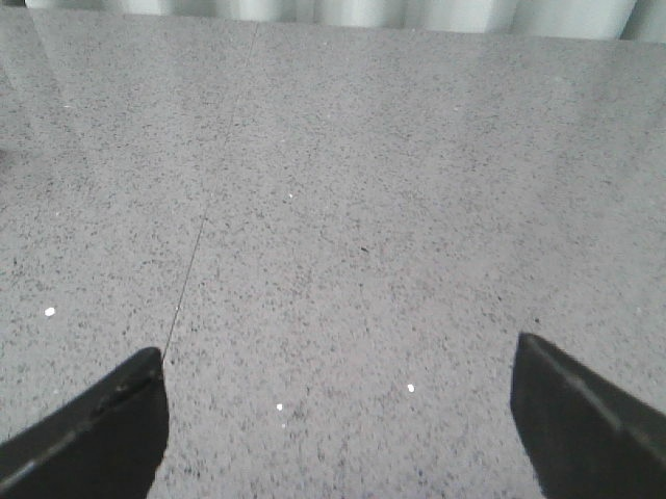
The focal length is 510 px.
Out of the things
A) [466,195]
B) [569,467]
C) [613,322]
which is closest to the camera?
[569,467]

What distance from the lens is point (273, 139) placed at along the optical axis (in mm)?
463

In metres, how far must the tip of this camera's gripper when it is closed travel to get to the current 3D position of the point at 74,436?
0.056

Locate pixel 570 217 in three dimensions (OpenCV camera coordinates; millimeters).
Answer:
(192, -16, 410)

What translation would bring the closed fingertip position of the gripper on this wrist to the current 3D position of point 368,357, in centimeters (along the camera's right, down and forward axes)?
(2.1, 4.2, 19.9)

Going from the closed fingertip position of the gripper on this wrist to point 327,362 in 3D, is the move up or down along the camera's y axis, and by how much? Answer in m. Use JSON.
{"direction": "down", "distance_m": 0.044}

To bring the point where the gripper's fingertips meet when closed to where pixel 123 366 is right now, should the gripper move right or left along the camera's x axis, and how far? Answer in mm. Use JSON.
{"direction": "left", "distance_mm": 44}

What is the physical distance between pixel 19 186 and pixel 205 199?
0.146m

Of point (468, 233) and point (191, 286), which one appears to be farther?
point (468, 233)

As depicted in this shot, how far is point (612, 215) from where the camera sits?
414mm

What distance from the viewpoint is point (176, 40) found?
0.578 metres

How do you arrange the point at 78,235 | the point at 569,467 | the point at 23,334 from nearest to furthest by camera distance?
the point at 569,467, the point at 23,334, the point at 78,235

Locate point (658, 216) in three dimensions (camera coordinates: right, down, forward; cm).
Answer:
(26.4, -1.7, 41.6)

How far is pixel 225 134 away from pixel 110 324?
8.21 inches

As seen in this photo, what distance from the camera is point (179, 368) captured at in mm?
306

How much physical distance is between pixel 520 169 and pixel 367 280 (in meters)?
0.189

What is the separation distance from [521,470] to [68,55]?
0.561 m

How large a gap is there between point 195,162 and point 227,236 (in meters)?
0.092

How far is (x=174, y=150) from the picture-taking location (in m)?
0.446

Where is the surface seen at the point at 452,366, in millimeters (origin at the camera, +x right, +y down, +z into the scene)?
(75, 79, 314)

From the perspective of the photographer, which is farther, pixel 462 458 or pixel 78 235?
pixel 78 235

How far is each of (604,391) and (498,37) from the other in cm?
61.3

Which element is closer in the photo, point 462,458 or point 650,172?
point 462,458

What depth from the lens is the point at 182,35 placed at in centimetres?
58.6

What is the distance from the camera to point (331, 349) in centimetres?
31.8

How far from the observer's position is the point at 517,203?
419 millimetres

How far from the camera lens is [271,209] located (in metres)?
0.401
